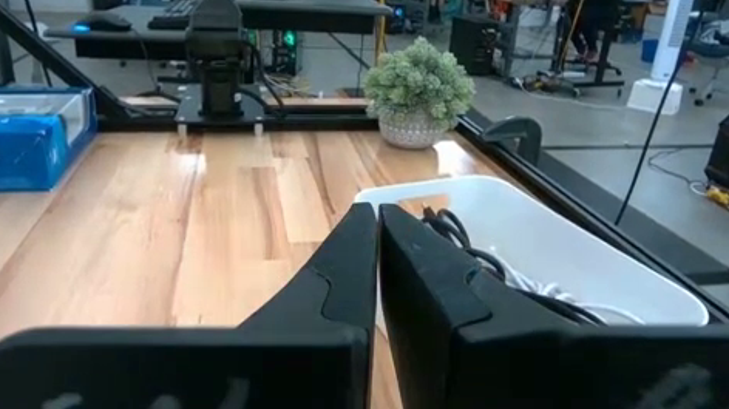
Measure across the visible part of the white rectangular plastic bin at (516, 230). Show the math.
Physical size ≈ 21.2 cm
Edges: (411, 184), (708, 314)
Size in the image = sqrt((708 - 411)^2 + (314 - 184)^2) = 324 px
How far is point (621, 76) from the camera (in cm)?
433.9
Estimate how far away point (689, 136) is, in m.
3.241
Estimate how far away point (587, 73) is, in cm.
424.0
